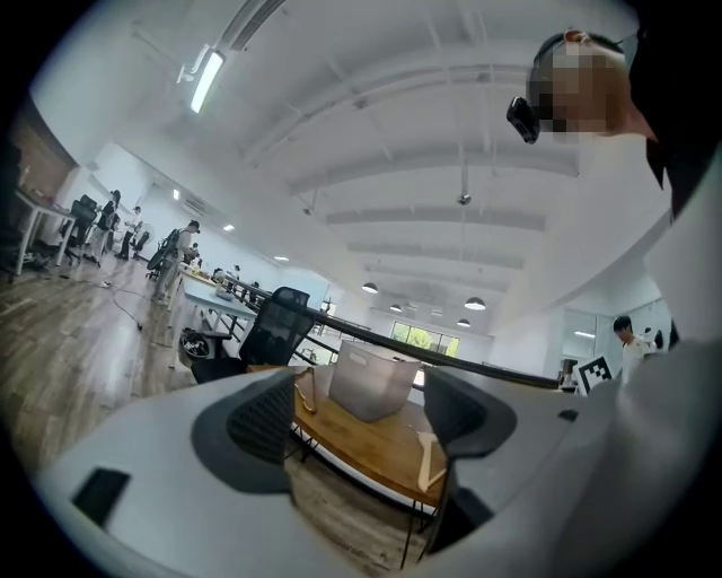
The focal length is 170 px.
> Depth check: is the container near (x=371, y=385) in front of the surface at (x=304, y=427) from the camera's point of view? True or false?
false
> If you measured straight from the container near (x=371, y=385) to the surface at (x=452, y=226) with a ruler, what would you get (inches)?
I get 153.1 in.
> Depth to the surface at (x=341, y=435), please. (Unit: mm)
That's 375 mm.
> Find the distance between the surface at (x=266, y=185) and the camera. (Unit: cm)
Its depth is about 341.1 cm.
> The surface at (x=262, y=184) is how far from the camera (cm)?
I'd say 331.2 cm.
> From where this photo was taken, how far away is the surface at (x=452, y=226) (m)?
Looks like 3.390 m.
